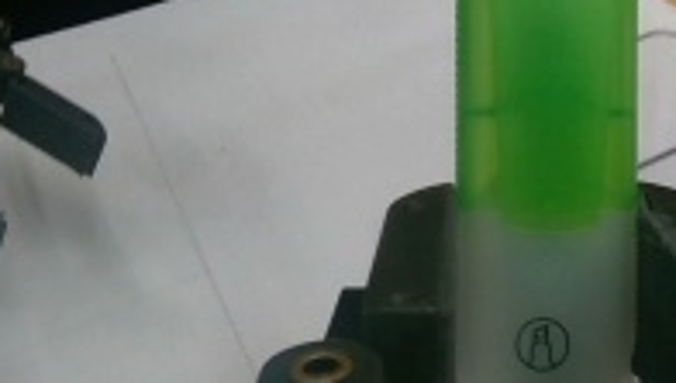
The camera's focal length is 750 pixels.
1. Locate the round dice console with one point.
No round dice console in view, so I can't say.
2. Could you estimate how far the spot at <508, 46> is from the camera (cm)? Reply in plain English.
It's about 8.4 centimeters away.
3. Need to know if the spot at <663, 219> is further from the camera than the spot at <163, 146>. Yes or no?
No
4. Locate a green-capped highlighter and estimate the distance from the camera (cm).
<550, 246>, 8.4 centimeters
